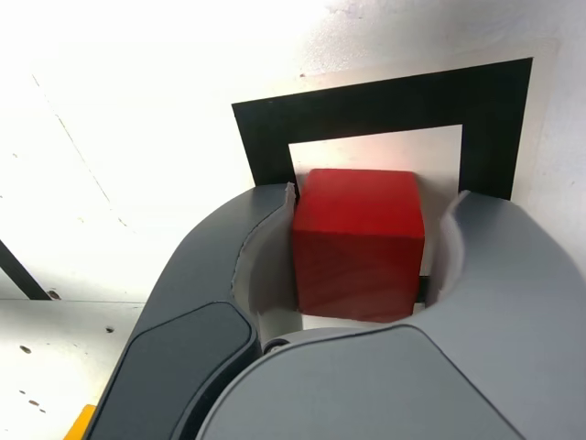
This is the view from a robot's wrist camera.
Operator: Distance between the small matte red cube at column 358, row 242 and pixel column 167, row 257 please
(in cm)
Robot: About 11.9 cm.
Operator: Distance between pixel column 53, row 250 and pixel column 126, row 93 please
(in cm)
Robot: About 12.2 cm.
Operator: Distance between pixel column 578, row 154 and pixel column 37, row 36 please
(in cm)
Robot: About 19.6 cm.
